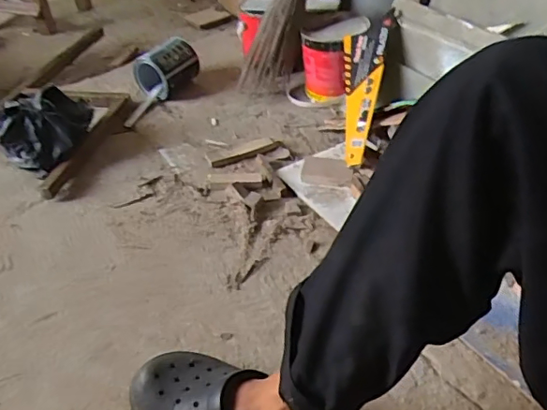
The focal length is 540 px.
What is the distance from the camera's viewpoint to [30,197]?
104.6 centimetres

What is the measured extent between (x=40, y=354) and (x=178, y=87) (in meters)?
0.714

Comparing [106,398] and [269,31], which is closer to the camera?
[106,398]

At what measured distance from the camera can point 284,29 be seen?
1.220 metres

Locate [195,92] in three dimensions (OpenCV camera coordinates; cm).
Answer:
(-18.9, -27.3, 129.8)

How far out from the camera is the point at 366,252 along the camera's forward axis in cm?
45.2

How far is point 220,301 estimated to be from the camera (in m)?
0.834

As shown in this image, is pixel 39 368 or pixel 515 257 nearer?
pixel 515 257

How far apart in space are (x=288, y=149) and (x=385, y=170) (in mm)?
677

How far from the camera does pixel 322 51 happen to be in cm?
116.6

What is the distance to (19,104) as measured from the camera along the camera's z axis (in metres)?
1.050

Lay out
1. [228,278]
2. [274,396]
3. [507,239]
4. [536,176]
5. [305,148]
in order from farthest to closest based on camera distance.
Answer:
[305,148], [228,278], [274,396], [507,239], [536,176]

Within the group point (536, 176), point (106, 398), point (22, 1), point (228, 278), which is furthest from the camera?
point (22, 1)

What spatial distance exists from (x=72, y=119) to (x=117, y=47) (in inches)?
22.96

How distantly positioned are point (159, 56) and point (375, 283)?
3.192ft

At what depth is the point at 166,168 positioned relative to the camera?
1.088m

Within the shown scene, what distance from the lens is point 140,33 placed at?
6.055 feet

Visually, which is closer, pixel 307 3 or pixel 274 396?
pixel 274 396

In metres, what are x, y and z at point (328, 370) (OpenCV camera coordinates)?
(0.051, 0.155, 0.505)

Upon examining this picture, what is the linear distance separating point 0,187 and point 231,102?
21.05 inches

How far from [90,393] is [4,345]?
0.580 ft

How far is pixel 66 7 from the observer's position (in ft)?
6.962

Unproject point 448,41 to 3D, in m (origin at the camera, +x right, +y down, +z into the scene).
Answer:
(0.335, -0.314, 1.041)
